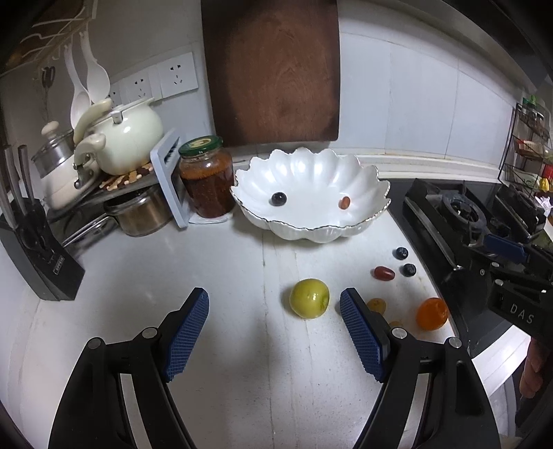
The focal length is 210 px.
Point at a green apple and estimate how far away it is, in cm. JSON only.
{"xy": [309, 297], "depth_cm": 22.3}
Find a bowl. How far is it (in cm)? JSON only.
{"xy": [311, 193], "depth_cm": 43.0}
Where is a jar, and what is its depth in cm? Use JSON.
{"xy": [207, 176], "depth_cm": 33.3}
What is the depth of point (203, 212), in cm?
39.5
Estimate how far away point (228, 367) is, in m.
0.206
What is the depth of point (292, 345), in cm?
22.2
